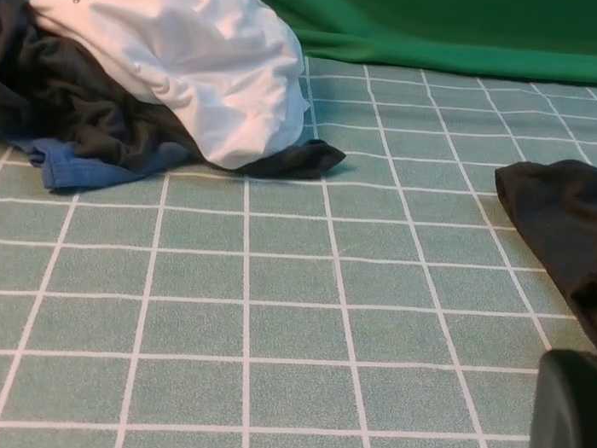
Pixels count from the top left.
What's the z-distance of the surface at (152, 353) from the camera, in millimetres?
332
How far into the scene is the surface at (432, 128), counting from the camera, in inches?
21.7
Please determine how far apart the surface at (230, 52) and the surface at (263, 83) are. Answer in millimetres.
27
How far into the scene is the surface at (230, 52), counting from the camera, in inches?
18.8
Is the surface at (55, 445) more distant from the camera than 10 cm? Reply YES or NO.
YES
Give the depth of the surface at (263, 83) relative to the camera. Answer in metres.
0.482
